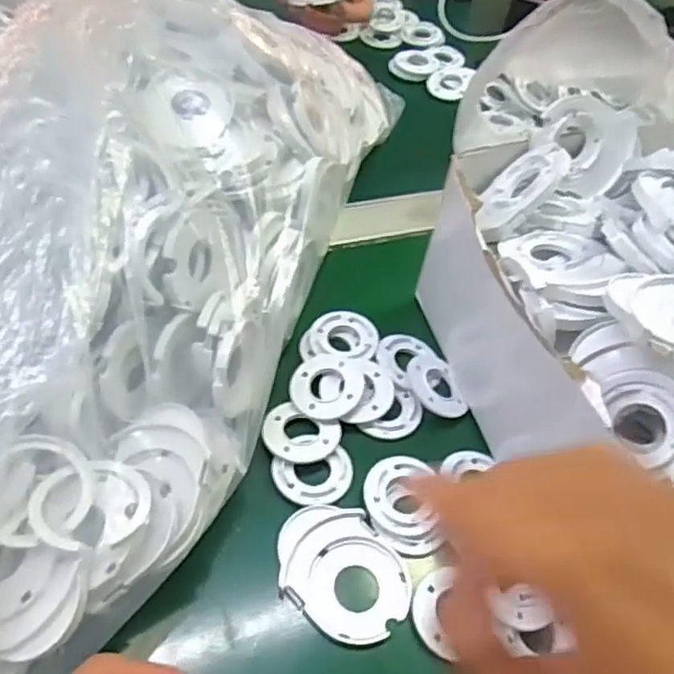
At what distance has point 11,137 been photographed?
0.987 feet

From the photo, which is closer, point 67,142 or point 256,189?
point 67,142

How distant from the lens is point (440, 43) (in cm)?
65.7

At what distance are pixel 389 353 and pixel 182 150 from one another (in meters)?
0.17

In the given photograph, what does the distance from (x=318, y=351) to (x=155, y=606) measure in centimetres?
17.0

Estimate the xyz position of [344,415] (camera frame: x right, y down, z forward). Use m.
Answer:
(0.004, 0.046, 0.375)

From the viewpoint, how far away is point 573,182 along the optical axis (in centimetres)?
38.0

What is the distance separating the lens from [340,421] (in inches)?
14.78

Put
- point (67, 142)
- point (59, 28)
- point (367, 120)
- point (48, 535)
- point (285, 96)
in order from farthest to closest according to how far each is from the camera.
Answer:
point (367, 120)
point (285, 96)
point (59, 28)
point (67, 142)
point (48, 535)

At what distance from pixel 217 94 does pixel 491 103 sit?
316mm

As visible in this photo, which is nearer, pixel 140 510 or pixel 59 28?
pixel 140 510

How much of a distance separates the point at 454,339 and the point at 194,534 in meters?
0.21

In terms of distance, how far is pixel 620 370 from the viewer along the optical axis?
0.28 metres

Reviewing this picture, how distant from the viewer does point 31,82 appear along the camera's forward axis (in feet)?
1.05

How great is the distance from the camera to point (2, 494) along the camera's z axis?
28.0 cm

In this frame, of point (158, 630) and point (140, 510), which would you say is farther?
point (158, 630)

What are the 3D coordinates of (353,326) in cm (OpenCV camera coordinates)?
(1.1, -0.7, 41.9)

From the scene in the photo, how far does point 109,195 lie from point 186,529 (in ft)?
0.52

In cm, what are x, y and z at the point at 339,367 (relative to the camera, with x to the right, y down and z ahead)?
(0.1, 1.9, 38.6)

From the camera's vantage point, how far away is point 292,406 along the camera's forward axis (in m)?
0.38

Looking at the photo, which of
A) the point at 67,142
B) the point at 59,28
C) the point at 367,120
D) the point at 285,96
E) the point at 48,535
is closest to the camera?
the point at 48,535

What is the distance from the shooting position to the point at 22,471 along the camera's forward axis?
0.939 ft

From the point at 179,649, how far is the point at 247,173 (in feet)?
0.85
